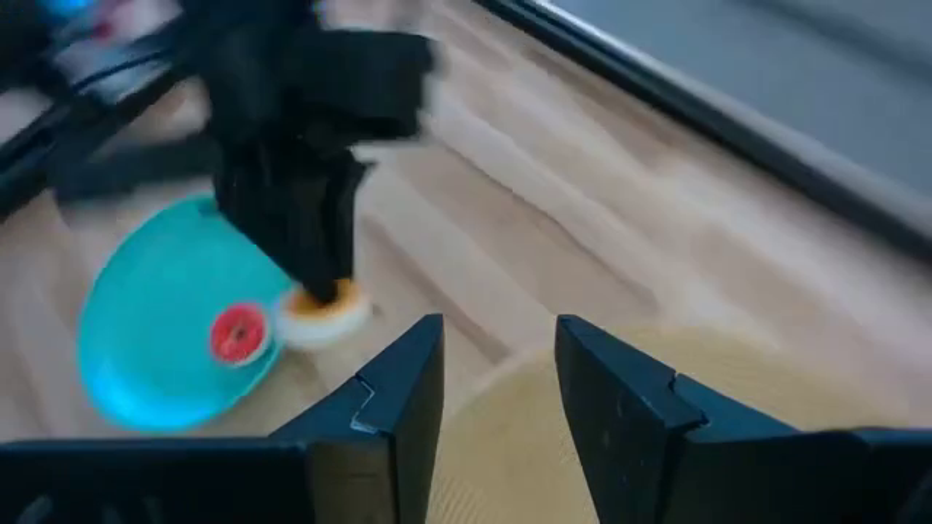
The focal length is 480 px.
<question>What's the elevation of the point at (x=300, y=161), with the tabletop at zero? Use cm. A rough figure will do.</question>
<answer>Its height is 18 centimeters.</answer>
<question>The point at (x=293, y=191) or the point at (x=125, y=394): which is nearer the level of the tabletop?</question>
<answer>The point at (x=125, y=394) is lower.</answer>
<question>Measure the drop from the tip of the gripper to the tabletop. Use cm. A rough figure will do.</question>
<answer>The tips are 22 centimeters up.</answer>
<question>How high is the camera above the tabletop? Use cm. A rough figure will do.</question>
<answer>It's 33 centimeters up.</answer>
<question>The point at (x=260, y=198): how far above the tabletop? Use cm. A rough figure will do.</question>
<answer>It's 18 centimeters up.</answer>
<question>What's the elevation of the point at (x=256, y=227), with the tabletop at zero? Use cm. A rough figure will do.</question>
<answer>Its height is 17 centimeters.</answer>
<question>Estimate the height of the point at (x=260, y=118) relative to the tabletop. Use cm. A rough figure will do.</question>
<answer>Its height is 20 centimeters.</answer>
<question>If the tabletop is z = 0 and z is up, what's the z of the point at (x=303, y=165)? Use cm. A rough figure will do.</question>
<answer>Its height is 18 centimeters.</answer>
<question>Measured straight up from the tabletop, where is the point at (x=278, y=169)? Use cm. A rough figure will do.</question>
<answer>It's 19 centimeters up.</answer>
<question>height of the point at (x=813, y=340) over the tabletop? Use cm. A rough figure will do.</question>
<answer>It's 0 centimeters up.</answer>
